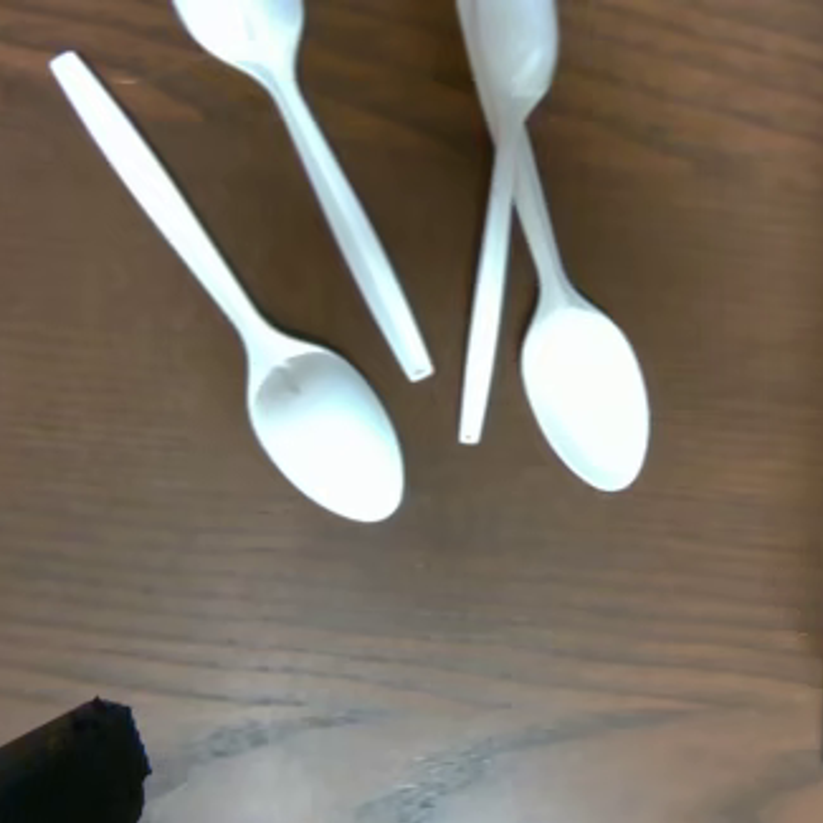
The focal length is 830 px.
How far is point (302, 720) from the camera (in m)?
0.26
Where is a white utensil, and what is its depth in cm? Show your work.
Pixel: (322, 426)
Opposite edges: (75, 54), (384, 518)
Size in pixels = √((384 - 75)² + (518 - 54)²) = 557 px
Actual size ≈ 16.9 cm
Distance = focal length × actual size / size in pixels = 830 × 16.9 / 557 = 25.2 cm
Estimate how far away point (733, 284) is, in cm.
28.1
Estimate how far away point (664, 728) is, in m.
0.27
